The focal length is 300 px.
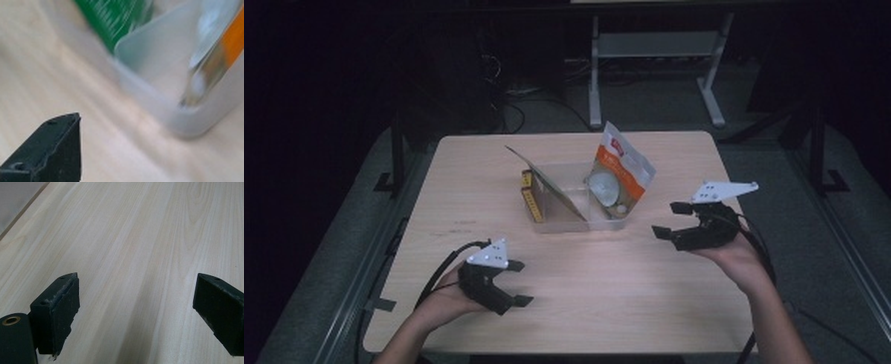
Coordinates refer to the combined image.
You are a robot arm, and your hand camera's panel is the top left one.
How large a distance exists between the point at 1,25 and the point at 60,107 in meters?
0.168

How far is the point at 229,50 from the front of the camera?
7.80 inches

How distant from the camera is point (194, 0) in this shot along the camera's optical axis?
289mm

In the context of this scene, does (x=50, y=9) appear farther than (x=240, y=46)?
Yes

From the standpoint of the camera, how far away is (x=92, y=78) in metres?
0.317

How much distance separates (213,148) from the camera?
0.813 feet

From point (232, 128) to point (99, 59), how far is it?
135 millimetres

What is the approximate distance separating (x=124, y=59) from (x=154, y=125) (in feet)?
0.212

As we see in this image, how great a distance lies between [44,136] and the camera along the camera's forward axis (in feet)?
0.272

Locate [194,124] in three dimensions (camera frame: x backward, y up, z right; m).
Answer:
(-0.232, -0.026, 0.057)

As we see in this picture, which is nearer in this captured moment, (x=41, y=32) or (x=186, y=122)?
(x=186, y=122)

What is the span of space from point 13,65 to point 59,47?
5.3 centimetres

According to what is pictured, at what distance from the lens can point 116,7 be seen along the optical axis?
270 millimetres

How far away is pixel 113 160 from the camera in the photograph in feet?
0.822

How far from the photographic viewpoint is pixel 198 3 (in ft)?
0.966

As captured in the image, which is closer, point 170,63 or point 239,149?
point 239,149

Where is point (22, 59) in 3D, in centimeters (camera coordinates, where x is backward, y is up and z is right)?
(-35.0, 3.5, -10.9)
